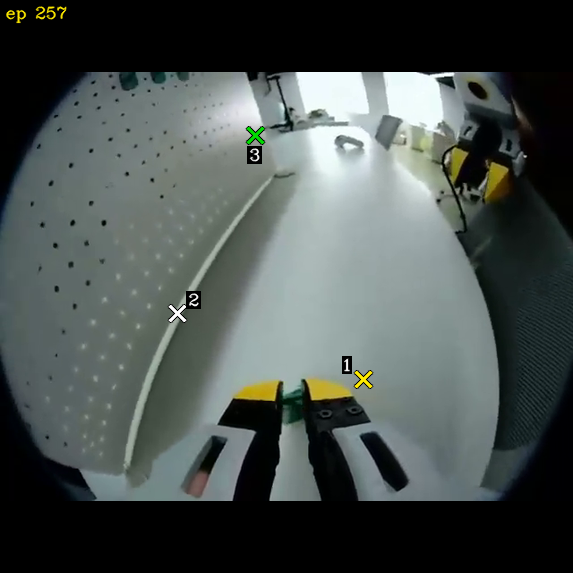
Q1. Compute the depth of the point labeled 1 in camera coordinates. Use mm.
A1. 138 millimeters.

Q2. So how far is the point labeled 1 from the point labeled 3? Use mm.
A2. 496 millimeters.

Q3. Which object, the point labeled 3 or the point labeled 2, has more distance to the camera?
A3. The point labeled 3.

